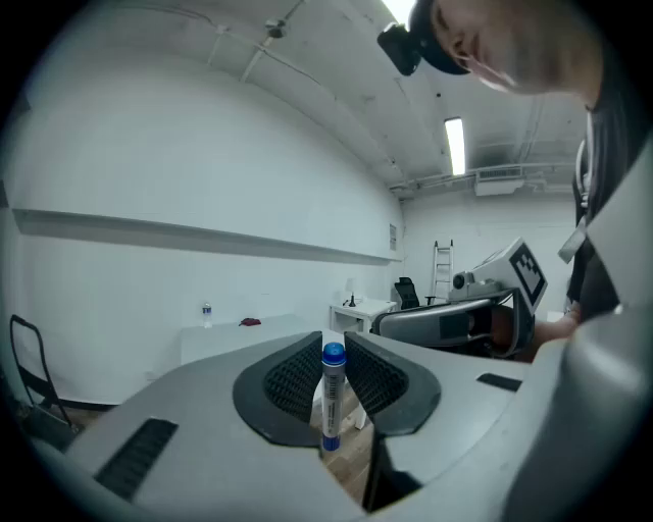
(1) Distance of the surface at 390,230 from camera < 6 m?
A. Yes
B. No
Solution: A
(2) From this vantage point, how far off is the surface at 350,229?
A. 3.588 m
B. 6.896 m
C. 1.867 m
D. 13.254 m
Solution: C
